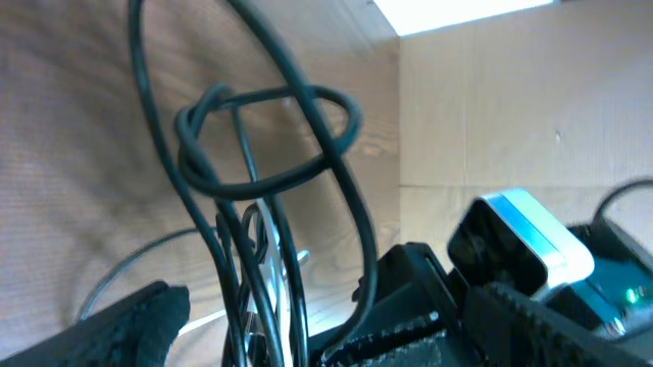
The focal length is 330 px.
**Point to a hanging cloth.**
This image doesn't seem to have a hanging cloth in it.

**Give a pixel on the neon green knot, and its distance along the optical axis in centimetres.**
I can't answer that: there isn't a neon green knot in the photo.

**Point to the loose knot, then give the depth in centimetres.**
x=264, y=133, 39.5 centimetres

